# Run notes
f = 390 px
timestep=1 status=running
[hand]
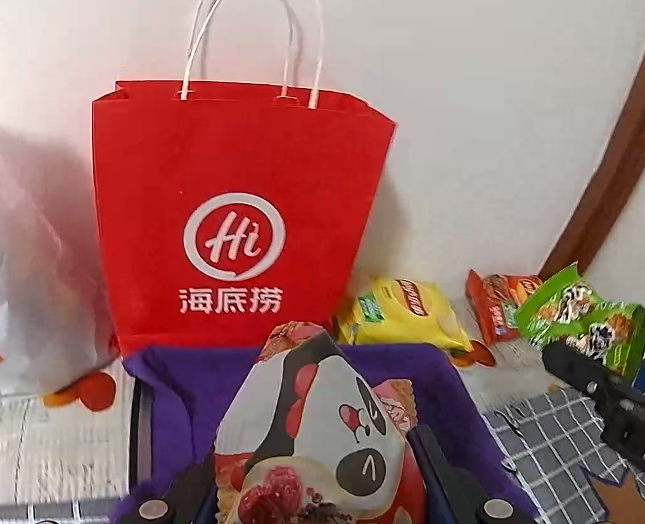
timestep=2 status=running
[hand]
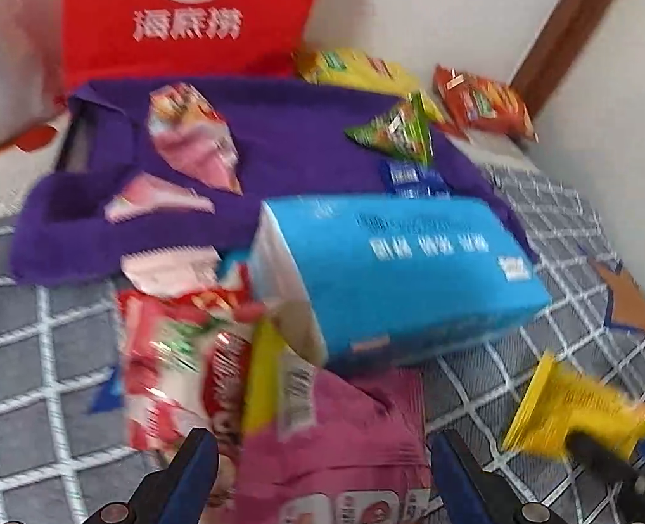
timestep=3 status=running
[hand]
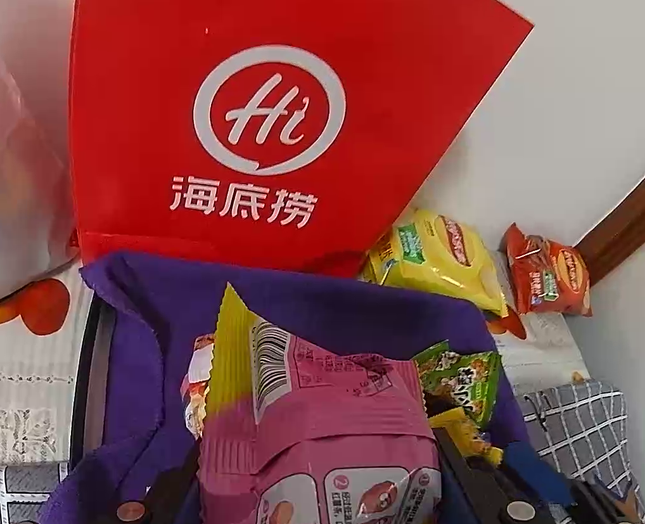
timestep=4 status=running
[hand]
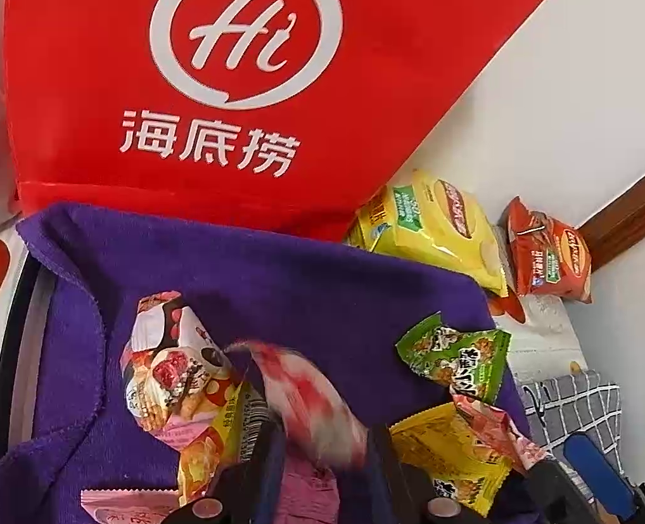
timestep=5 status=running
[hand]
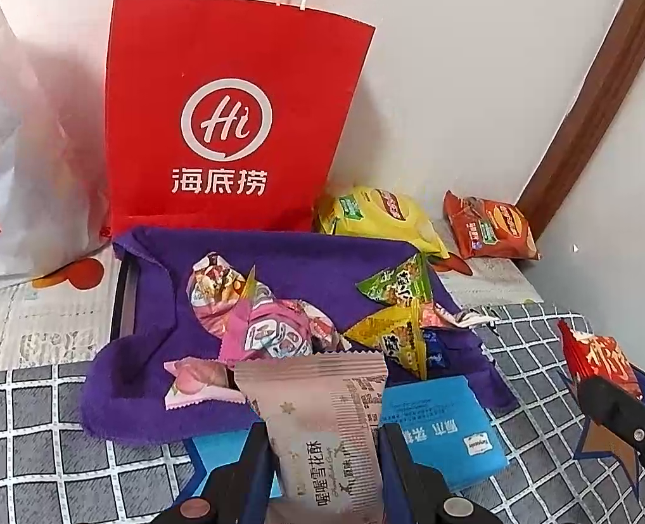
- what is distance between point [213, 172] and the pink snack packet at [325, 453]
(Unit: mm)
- 321 millimeters.
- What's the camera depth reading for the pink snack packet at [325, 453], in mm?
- 103 millimeters.
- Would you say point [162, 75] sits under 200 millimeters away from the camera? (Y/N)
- N.
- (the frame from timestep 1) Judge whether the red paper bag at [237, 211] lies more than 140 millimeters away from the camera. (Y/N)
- Y.
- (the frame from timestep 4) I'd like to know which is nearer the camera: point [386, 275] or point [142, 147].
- Point [142, 147].
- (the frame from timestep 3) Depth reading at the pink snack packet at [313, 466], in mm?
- 81 millimeters.
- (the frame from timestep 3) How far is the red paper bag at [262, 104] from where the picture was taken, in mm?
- 201 millimeters.
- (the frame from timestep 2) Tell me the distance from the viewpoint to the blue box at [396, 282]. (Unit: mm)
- 171 millimeters.
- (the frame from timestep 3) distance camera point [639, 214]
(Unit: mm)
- 462 millimeters.
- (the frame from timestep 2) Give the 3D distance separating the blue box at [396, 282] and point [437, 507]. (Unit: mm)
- 112 millimeters.
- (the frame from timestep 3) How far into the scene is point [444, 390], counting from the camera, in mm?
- 287 millimeters.
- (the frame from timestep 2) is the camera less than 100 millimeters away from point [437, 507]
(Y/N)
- N.
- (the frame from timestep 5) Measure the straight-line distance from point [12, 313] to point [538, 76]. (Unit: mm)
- 762 millimeters.
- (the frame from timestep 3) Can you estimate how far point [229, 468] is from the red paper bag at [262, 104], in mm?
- 180 millimeters.
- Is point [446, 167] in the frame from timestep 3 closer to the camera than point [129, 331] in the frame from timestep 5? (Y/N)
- N.
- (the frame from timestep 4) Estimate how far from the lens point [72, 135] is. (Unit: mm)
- 165 millimeters.
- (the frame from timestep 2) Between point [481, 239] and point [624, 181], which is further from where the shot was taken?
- Point [624, 181].
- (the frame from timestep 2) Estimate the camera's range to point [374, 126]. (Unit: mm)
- 350 millimeters.
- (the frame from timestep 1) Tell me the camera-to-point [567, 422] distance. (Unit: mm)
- 419 millimeters.
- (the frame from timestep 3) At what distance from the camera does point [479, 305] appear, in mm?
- 395 millimeters.
